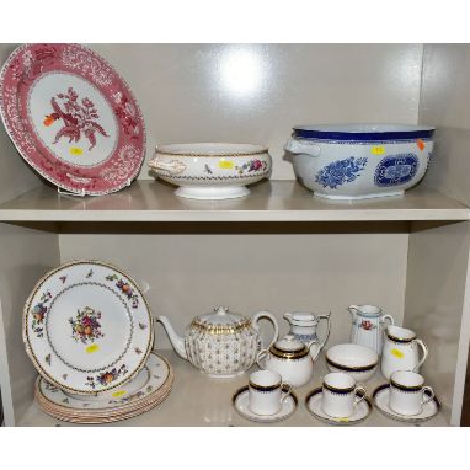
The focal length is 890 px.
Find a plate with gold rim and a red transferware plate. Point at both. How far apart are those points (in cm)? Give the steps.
Plate with gold rim: at (87, 327), depth ≈ 170.9 cm
Red transferware plate: at (71, 117), depth ≈ 162.8 cm
Gap in the image plane ≈ 39.3 cm
Depth gap = 170.9 − 162.8 = 8.1 cm
Total distance = √(gap in the image plane² + depth gap²) = √(39.3² + 8.1²) = 40.1 cm
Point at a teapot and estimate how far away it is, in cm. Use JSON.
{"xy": [220, 341], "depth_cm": 171.8}
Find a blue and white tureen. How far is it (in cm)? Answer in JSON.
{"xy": [361, 159], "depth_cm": 154.3}
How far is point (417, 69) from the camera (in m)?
1.733
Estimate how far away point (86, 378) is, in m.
1.674
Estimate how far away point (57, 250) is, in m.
1.813
